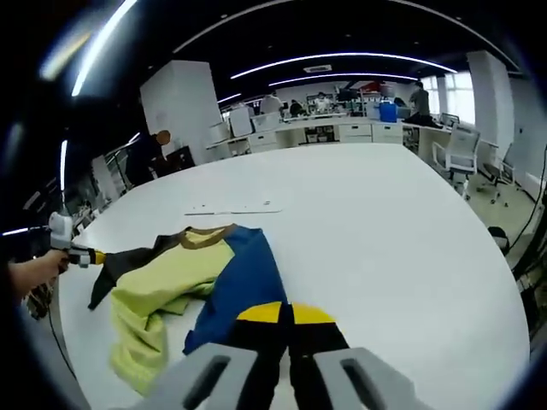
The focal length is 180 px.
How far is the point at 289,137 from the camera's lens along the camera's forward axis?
2566 millimetres

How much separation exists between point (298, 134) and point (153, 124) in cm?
323.0

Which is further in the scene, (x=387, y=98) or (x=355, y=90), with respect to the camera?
(x=355, y=90)

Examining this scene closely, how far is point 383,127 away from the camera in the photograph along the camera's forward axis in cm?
165.8

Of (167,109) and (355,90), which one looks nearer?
(167,109)

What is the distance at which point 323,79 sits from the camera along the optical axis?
4.41 metres

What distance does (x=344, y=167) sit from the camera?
522 millimetres

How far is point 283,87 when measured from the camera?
4.83 metres

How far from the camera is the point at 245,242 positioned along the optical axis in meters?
0.30

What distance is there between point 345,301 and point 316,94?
628.2 centimetres

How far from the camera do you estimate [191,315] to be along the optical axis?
194mm

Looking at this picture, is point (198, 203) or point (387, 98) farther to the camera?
point (387, 98)

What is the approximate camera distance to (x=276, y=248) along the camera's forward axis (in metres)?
0.28

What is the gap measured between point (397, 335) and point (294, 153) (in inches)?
30.95

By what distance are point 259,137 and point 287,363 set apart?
2.35 meters

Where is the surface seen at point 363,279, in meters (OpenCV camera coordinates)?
(0.100, 0.075, 0.199)

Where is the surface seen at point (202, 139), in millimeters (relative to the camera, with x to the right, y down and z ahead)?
(-1355, -1344, 2592)

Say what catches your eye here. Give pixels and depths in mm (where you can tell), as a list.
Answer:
- strip (226, 208): 439 mm
- blue sleeve (243, 278)
- grey sleeve (128, 260)
- person (149, 153): 1728 mm
